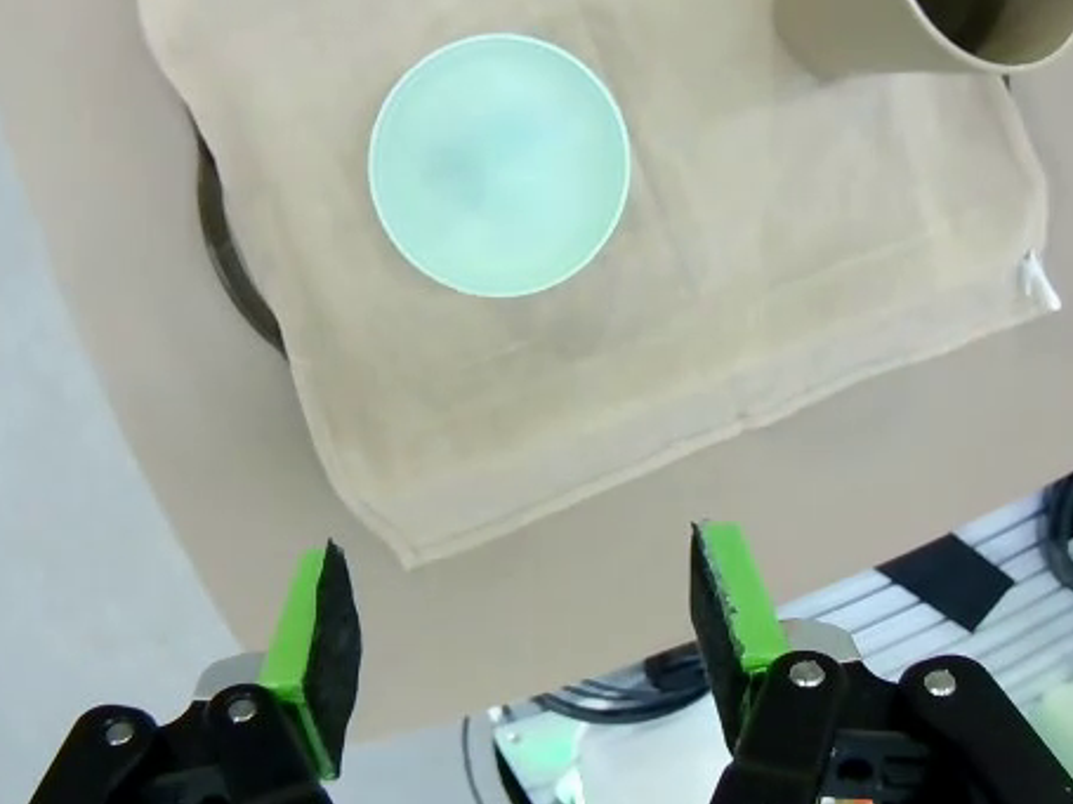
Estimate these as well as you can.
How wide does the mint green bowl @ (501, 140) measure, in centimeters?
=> Best guess: 11.6cm.
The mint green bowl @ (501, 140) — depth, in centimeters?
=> 39.6cm.
